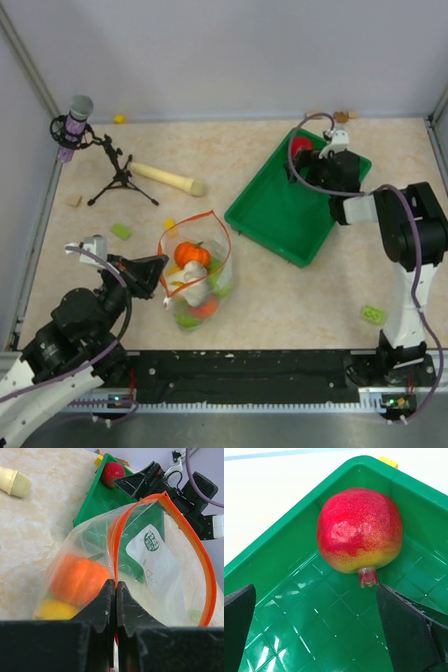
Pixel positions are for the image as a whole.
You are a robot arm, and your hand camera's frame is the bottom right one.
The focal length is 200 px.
[request] Estimate how far the green tray at pixel x=263, y=564 sits to the left or right of the gripper tips. Give it in cm. Count left as positive.
[reply] 5
[request] How far past the fingertips, in the pointing direction, is the green tray at pixel x=263, y=564? Give it in cm.
[reply] 4
